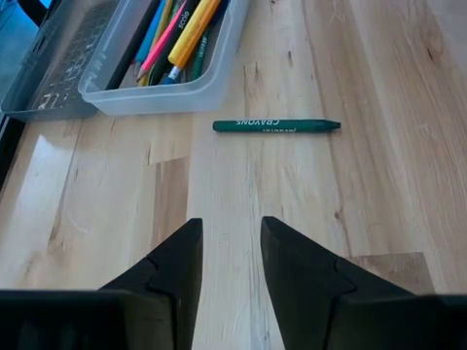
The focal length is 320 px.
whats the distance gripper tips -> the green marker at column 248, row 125 129 millimeters
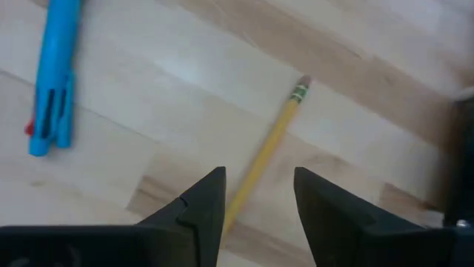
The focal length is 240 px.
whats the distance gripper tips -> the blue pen 124 millimeters
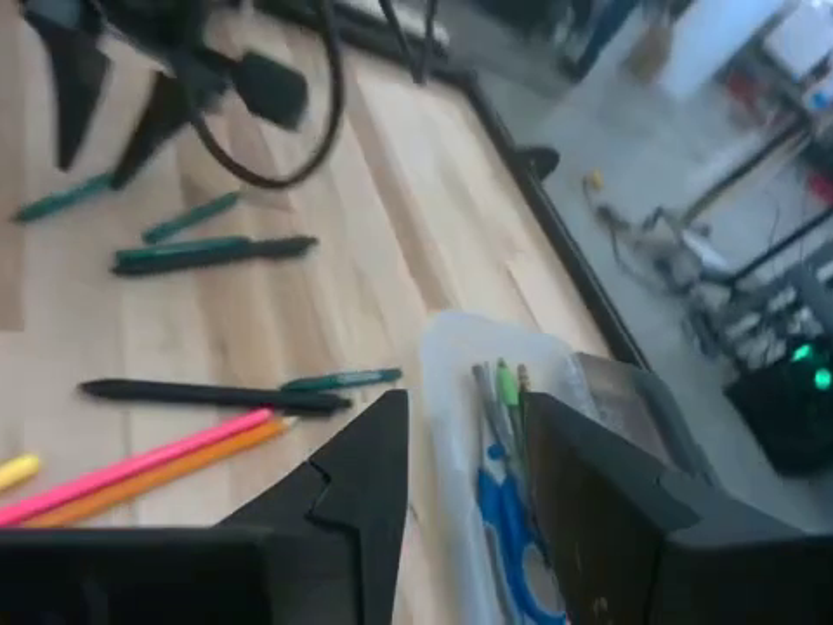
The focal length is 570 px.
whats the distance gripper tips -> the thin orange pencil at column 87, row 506 207 millimeters
